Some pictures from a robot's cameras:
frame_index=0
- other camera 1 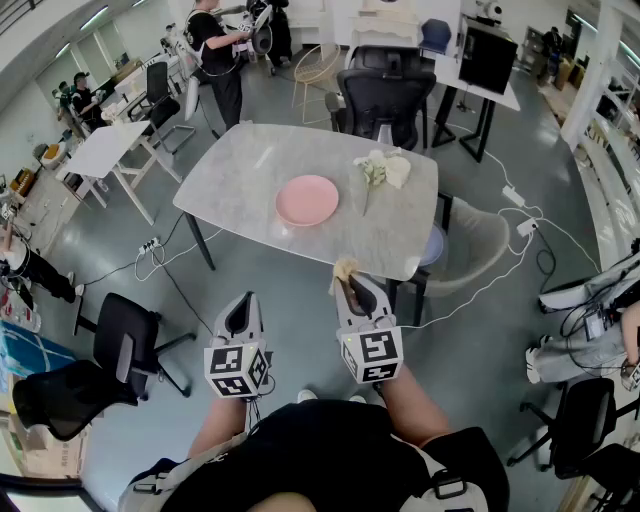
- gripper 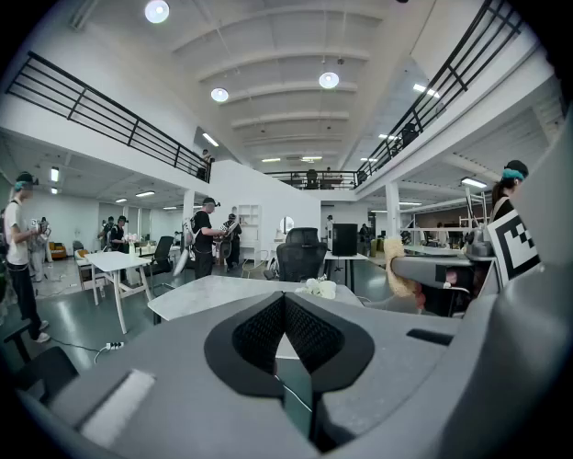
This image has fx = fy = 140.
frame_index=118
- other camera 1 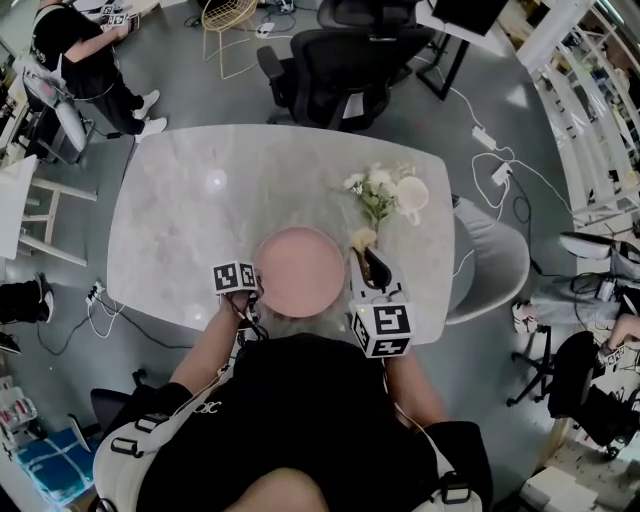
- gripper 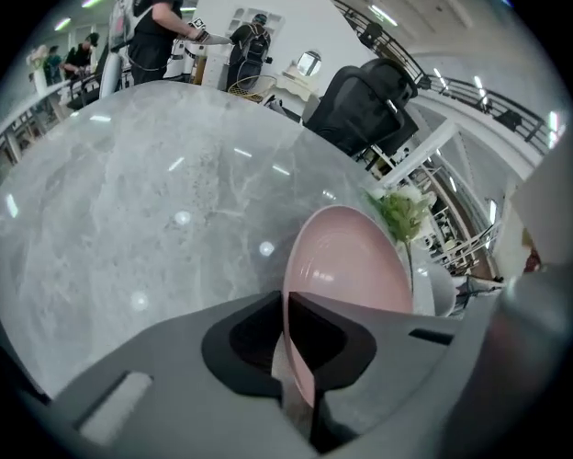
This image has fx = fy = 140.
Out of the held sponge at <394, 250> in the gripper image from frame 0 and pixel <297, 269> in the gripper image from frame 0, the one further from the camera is pixel <297, 269> in the gripper image from frame 0.
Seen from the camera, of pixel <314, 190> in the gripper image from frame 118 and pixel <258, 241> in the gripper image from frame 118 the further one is pixel <314, 190> in the gripper image from frame 118.
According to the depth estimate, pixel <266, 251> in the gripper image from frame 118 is 14 centimeters from the camera.
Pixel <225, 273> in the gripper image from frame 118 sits 11 centimeters from the camera.
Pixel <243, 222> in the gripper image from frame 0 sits 417 centimeters from the camera.
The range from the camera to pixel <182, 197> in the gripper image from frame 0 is 414 centimeters.
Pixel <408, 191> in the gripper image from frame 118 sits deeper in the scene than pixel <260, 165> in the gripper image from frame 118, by 10 centimeters.
